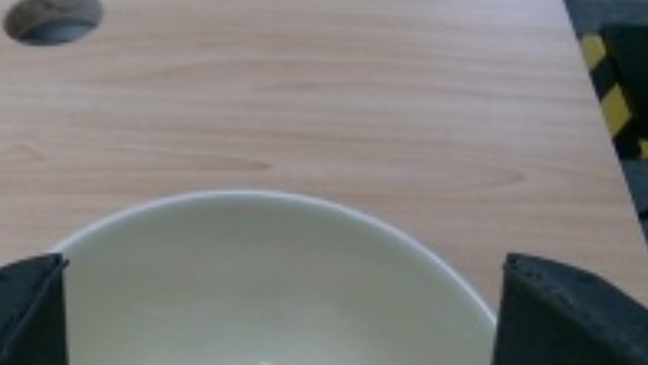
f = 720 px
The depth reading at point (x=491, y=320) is 15.0 centimetres.
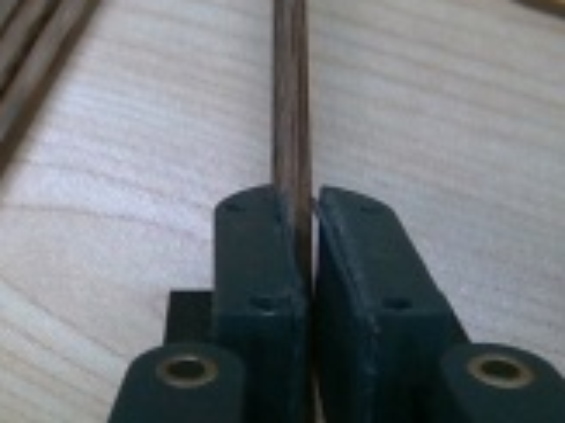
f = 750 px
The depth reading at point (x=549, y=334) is 12.2 centimetres.
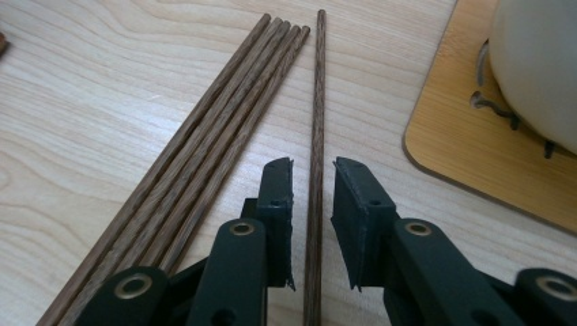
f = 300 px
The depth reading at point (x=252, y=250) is 6.2 centimetres.
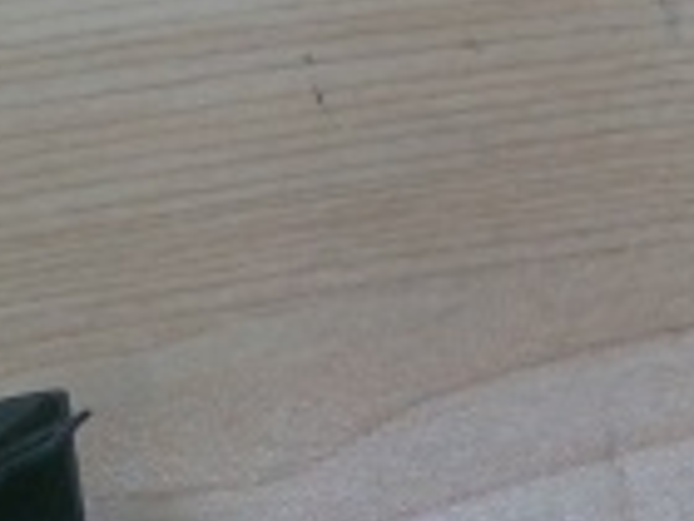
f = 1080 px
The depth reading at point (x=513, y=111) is 12.3 centimetres.
